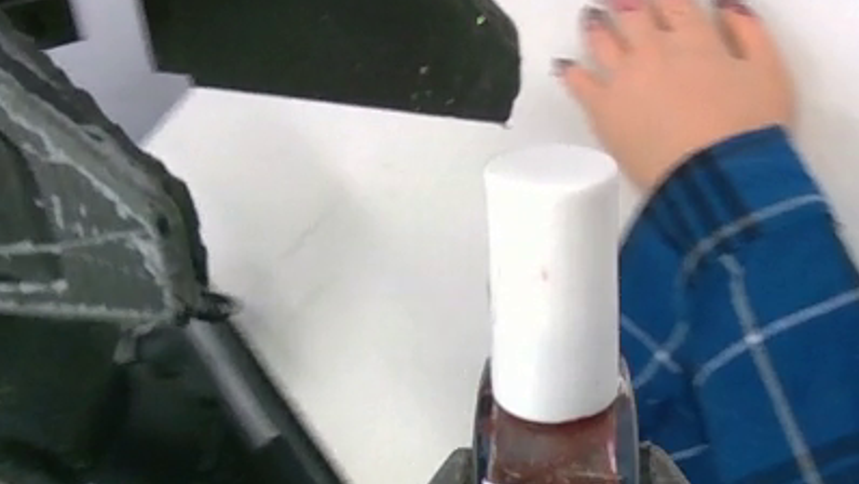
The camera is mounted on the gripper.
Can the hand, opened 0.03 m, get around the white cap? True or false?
true
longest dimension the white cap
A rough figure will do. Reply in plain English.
Around 0.03 m, longest side.
